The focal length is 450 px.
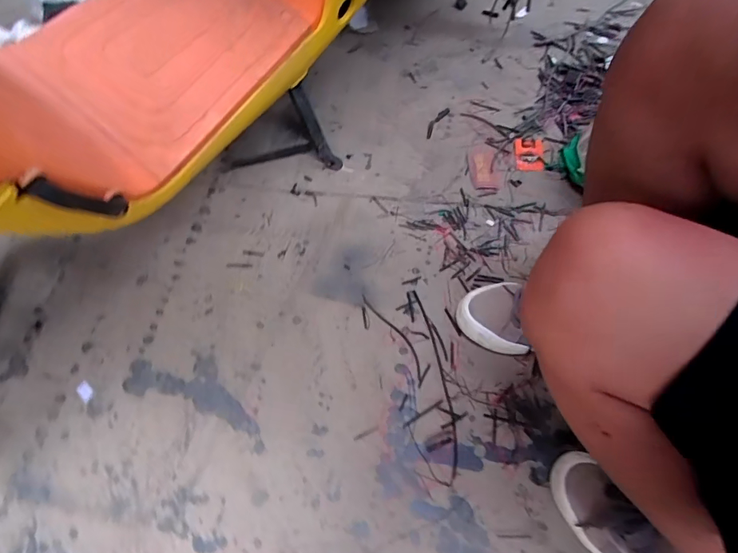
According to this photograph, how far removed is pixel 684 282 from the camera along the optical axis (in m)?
0.291

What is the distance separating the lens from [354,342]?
0.707 metres

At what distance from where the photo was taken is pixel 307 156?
0.873 metres

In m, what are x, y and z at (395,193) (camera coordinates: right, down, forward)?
(0.049, -0.153, 0.831)

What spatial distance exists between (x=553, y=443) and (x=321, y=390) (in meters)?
0.339

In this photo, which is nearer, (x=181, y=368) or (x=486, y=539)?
(x=486, y=539)

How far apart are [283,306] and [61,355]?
368 millimetres

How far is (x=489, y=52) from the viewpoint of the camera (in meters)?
0.984

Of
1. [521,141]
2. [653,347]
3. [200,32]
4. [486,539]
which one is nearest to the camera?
[653,347]

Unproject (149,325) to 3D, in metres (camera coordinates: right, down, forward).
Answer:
(-0.359, 0.080, 0.737)

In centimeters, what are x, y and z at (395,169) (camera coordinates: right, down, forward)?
(5.1, -20.2, 85.5)

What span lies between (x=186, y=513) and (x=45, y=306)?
44.2 cm

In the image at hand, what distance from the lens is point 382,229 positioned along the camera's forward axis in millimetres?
795

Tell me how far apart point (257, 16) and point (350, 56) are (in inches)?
13.92

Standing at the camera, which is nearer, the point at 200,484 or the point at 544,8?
the point at 200,484

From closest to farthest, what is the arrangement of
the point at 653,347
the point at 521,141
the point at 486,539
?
the point at 653,347
the point at 486,539
the point at 521,141

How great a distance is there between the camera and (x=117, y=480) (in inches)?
25.04

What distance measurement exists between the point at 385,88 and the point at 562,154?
0.386m

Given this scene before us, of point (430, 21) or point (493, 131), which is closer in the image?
point (493, 131)

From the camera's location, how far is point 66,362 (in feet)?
2.378

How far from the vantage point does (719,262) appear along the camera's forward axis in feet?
0.977

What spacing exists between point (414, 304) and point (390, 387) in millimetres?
137

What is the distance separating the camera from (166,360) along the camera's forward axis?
0.710 m
